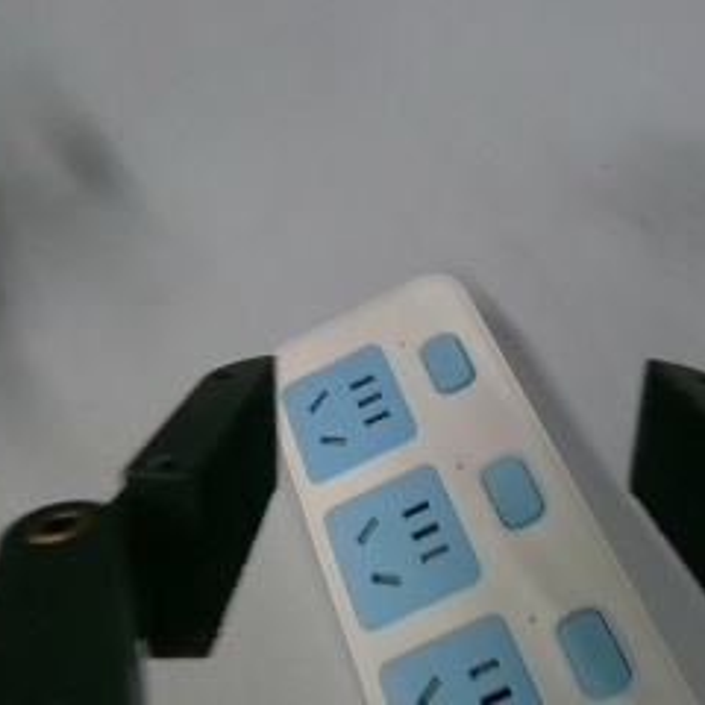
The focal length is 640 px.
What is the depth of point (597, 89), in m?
0.253
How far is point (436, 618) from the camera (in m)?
0.158
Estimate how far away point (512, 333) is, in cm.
21.8
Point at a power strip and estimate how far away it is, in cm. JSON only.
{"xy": [492, 609], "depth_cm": 15.6}
